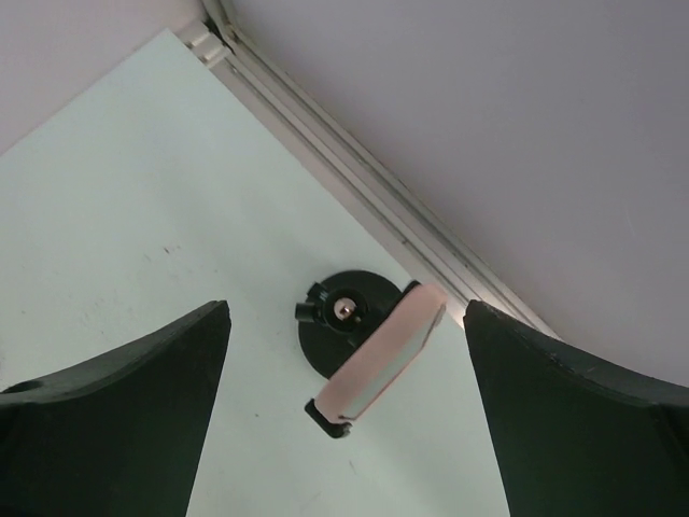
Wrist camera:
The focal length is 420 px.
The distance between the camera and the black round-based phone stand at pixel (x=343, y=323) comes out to 0.397 m.
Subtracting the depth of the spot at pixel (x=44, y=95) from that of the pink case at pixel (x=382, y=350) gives -0.304 m.
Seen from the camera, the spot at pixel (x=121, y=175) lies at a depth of 0.478 m.
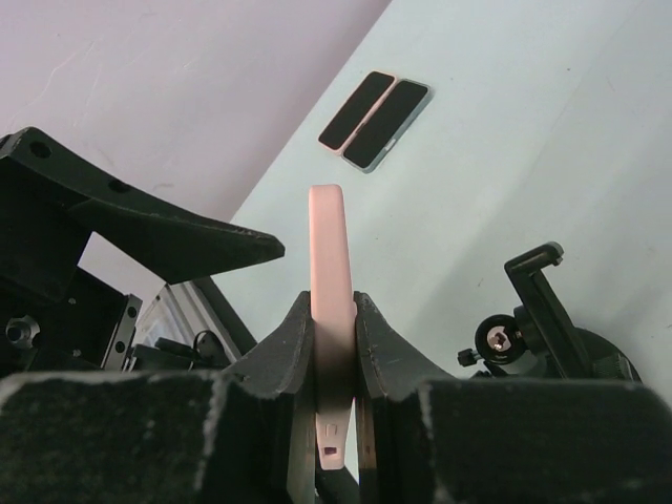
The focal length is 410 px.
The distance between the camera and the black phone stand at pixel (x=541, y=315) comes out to 0.195 m.
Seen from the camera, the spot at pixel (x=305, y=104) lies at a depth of 0.794 m.
